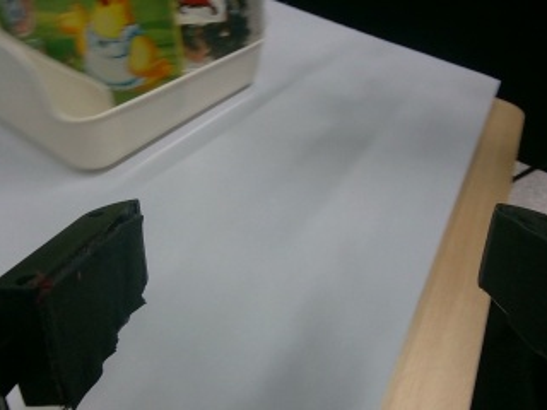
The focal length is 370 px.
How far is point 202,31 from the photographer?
1.072ft

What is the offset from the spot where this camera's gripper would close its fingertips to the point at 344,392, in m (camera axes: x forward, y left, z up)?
(0.076, -0.025, -0.089)

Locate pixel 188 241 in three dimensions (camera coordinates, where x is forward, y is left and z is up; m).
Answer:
(0.239, 0.054, -0.024)

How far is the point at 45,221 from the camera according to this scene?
0.769ft

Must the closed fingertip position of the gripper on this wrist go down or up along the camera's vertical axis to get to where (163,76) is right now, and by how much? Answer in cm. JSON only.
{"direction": "up", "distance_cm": 10.3}

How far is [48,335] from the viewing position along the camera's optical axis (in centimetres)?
5.9

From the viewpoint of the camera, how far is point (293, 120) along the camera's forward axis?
0.35 meters

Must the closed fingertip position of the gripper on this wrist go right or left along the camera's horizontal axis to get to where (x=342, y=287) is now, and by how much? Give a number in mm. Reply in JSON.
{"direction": "right", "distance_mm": 32}

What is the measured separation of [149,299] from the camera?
0.681 feet

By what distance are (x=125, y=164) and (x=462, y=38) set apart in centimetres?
72.5

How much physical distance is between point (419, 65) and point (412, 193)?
271 mm

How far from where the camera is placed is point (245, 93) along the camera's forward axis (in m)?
0.38

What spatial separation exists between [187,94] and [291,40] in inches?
9.87

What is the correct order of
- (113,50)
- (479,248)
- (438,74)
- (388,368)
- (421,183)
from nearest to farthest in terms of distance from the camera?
(388,368)
(113,50)
(479,248)
(421,183)
(438,74)

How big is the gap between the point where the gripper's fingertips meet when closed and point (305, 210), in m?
0.16

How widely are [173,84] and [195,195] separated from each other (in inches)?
3.33

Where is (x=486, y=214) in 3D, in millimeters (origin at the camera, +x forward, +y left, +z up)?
(322, -187, -8)

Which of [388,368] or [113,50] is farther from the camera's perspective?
[113,50]

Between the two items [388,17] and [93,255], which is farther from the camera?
[388,17]

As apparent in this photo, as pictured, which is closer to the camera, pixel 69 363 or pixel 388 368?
pixel 69 363

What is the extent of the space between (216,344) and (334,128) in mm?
234

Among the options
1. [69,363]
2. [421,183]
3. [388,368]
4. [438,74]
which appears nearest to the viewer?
[69,363]

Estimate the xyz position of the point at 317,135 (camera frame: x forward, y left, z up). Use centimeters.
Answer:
(34.3, -4.0, 6.4)

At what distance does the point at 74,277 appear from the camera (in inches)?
2.56

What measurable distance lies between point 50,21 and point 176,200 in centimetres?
14.8

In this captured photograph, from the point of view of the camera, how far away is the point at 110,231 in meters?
0.08

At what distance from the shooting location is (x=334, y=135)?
13.66 inches
